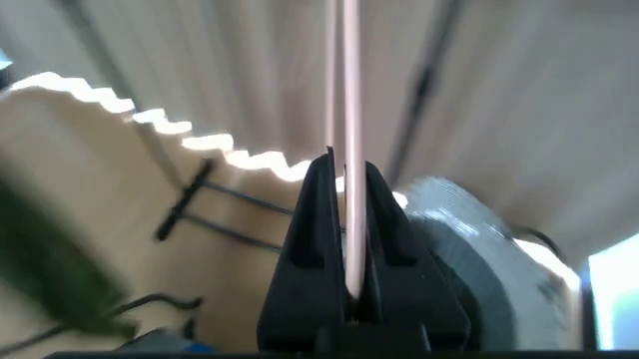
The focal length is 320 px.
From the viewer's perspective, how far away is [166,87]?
1.146m

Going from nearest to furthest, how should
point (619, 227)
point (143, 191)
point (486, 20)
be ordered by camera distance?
point (486, 20) < point (619, 227) < point (143, 191)

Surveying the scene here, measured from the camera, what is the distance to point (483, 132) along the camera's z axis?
93.3 cm

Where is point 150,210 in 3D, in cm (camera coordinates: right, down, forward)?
(-62.6, 10.9, 119.2)

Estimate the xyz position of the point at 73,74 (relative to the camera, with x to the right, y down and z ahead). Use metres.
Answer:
(-0.951, -0.414, 1.235)

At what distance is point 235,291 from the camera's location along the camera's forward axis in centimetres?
105.5

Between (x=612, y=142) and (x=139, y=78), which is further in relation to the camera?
(x=139, y=78)

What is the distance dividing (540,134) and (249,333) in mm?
1019

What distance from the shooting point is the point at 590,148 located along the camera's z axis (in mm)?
874

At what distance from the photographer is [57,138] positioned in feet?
4.428

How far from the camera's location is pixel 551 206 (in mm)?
1053

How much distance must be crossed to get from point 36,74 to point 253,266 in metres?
1.202

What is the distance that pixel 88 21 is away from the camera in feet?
3.218

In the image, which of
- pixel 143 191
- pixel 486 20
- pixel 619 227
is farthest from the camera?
pixel 143 191

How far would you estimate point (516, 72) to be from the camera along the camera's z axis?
75.6 centimetres

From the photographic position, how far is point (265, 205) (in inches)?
47.38

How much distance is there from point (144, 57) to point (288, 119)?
0.508 meters

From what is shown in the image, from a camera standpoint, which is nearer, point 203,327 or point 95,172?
point 203,327

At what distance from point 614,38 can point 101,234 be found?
5.021 ft

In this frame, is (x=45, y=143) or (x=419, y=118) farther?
(x=45, y=143)

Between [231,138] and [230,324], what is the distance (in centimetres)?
68.7

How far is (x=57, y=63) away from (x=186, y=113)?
51.5 cm

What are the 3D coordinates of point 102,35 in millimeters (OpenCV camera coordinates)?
(-688, -462, 1012)
